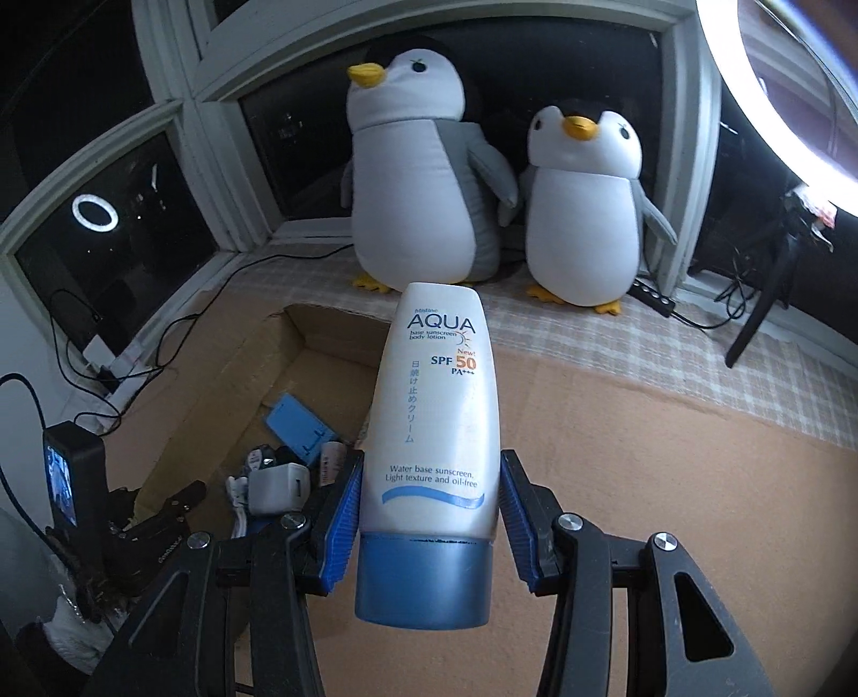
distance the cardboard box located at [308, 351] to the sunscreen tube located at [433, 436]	275 millimeters
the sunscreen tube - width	44 millimeters
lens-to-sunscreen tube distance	101 millimeters
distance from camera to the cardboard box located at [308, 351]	339 millimeters
